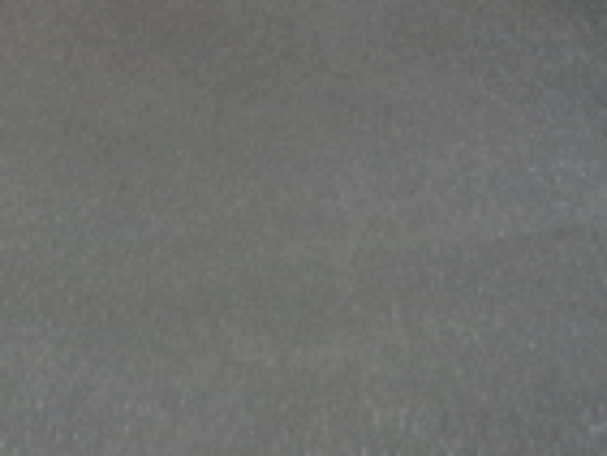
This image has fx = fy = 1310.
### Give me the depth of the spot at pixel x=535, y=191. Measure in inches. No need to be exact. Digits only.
11

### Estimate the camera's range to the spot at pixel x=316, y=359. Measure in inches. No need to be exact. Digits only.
10

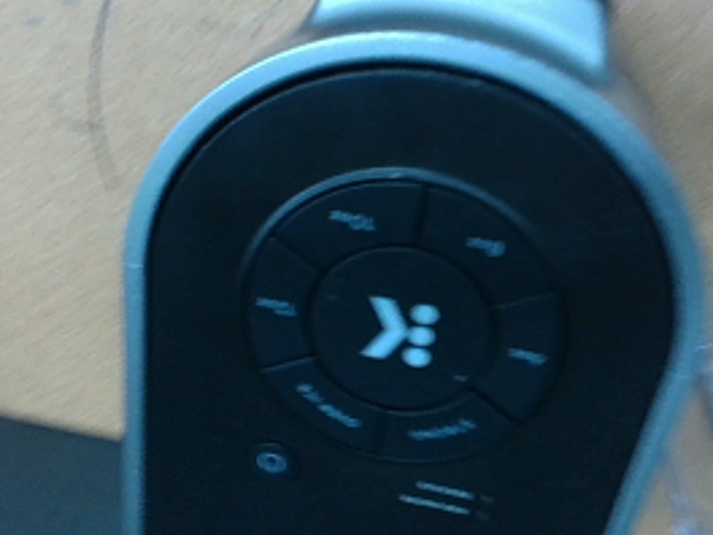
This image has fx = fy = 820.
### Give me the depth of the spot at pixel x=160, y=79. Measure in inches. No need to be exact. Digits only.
19

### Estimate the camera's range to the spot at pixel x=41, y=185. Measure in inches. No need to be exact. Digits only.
21

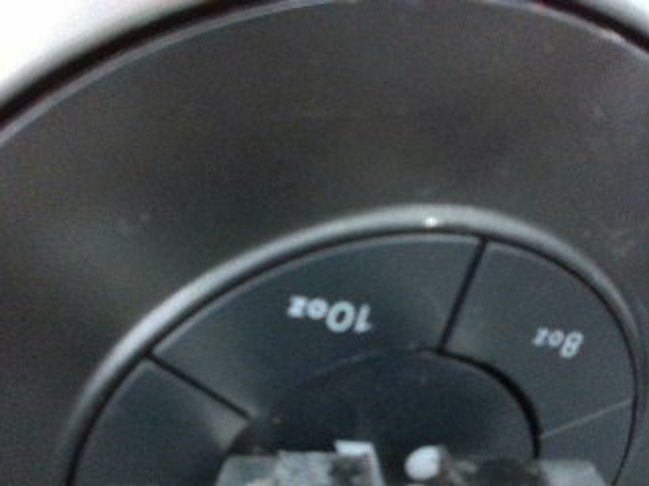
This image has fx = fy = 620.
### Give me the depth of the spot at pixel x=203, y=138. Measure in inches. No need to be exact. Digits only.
2

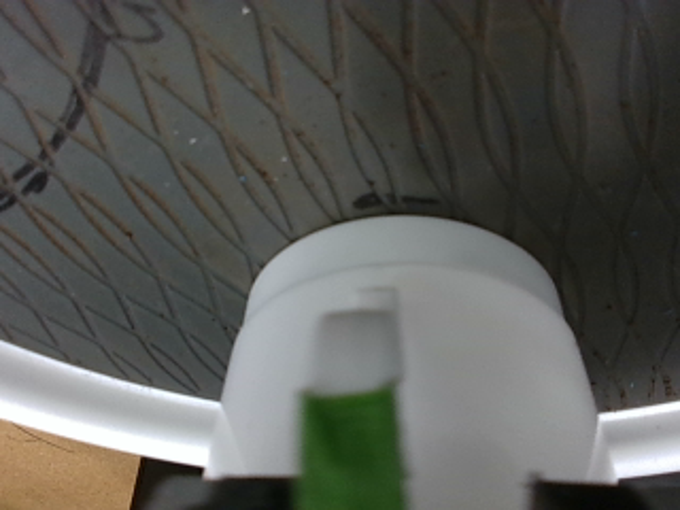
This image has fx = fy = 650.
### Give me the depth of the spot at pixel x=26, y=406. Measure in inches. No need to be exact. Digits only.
6

